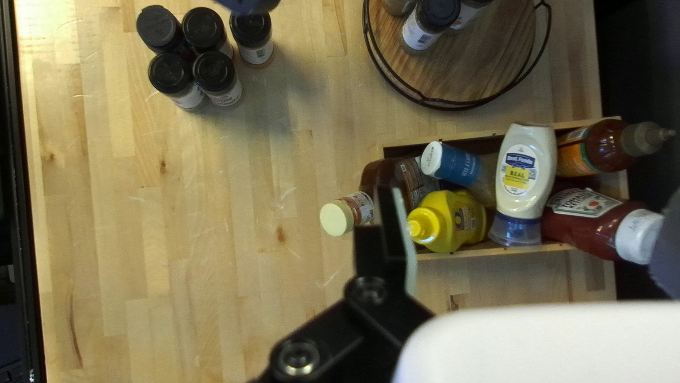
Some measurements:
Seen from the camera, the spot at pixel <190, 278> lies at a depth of 61 cm.
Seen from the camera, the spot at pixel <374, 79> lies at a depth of 63 cm.
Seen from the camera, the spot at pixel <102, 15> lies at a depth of 60 cm.
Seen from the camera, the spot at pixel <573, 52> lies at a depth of 66 cm.
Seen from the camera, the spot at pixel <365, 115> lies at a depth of 63 cm.
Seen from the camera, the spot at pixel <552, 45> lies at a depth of 66 cm.
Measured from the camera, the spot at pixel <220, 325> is 61 cm away.
